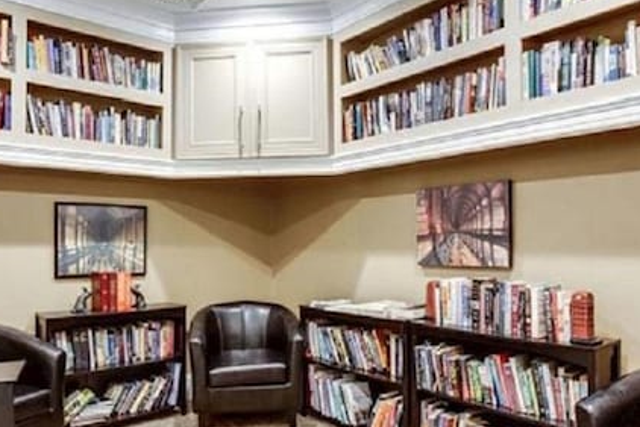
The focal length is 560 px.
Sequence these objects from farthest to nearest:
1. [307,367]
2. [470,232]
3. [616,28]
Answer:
[307,367], [470,232], [616,28]

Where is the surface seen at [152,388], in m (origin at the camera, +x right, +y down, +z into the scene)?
(-1.23, 1.28, 3.98)

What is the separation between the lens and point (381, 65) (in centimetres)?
377

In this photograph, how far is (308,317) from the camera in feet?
13.5

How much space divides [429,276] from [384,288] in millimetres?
447

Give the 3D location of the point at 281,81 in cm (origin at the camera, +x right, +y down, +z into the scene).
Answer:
(-28, -95, 400)

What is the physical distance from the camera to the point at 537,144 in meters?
3.11

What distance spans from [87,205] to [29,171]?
18.2 inches

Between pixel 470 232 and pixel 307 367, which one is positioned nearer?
pixel 470 232

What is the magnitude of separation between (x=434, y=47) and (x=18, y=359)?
3.13 m

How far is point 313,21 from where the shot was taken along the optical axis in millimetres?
3977

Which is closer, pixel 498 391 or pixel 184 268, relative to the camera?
pixel 498 391

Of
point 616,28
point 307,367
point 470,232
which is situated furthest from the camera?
point 307,367

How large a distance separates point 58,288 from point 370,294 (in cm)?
228

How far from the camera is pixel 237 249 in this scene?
16.1 feet

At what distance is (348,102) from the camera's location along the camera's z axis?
13.0 ft

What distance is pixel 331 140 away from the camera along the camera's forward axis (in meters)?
3.94

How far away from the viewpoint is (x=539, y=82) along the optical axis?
2.84 metres

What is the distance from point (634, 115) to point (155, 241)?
3.38 meters

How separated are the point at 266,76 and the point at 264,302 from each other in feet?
6.08

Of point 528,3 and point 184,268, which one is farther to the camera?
point 184,268

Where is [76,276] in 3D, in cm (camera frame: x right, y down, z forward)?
(-179, 46, 400)

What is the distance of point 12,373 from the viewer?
2605 millimetres
